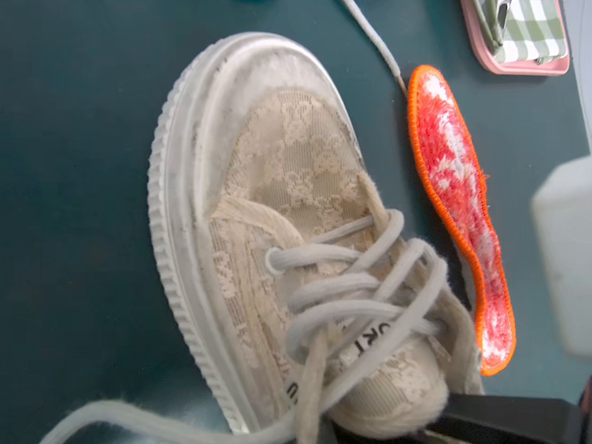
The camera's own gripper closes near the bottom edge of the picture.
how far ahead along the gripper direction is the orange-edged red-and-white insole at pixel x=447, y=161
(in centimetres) Approx. 18.0 cm.
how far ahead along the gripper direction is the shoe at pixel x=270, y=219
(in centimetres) Approx. 5.6 cm.
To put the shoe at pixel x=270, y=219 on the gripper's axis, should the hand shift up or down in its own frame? Shift up.
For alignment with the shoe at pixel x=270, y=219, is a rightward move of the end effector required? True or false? False
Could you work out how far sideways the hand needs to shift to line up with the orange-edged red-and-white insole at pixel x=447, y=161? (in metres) It's 0.107 m to the right.
